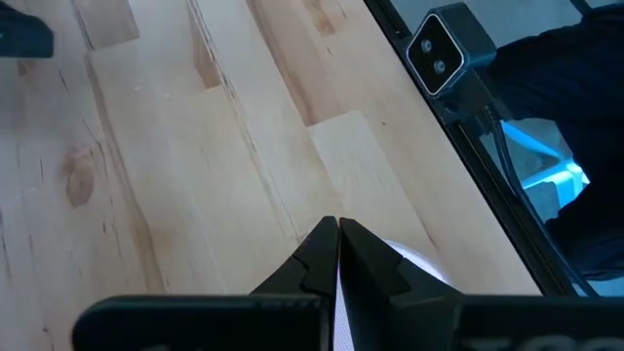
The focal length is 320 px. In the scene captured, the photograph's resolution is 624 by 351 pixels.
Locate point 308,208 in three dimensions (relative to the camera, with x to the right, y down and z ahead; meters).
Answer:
(-0.004, 0.020, 0.211)

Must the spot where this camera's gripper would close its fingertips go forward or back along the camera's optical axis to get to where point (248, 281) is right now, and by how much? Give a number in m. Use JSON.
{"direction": "forward", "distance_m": 0.085}

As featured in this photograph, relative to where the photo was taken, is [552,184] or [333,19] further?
[552,184]

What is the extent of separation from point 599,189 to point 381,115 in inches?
23.59

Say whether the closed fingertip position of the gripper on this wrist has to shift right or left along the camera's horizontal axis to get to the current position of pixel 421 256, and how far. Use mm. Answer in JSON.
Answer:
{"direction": "right", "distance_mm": 59}

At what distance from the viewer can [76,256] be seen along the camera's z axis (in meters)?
0.192

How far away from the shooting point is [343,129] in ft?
0.758

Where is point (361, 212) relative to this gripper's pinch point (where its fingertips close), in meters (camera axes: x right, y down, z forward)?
(0.022, 0.004, 0.103)

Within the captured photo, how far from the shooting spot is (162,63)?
23.8cm

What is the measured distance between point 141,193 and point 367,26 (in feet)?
0.707

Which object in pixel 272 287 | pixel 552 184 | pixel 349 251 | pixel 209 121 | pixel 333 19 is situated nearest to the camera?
pixel 272 287

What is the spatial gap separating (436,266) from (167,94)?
223 mm

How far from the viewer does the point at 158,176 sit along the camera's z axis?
21.1cm

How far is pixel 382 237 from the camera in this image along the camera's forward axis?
208mm

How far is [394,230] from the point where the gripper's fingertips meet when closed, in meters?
0.111

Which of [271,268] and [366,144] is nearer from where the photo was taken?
[271,268]

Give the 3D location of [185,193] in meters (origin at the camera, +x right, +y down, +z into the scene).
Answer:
(-0.085, 0.010, 0.209)

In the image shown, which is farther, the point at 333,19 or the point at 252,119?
the point at 333,19

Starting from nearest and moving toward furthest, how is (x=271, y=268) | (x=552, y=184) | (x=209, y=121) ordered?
1. (x=271, y=268)
2. (x=209, y=121)
3. (x=552, y=184)

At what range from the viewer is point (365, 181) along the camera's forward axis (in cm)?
21.9

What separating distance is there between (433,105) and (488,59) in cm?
5.0

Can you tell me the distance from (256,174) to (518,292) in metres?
0.188

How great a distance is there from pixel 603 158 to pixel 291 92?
0.674 meters

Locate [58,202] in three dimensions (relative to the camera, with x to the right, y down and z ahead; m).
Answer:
(-0.164, 0.015, 0.201)

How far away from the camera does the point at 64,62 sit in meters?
0.233

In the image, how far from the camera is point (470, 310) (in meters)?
0.036

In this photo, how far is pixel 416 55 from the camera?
9.00 inches
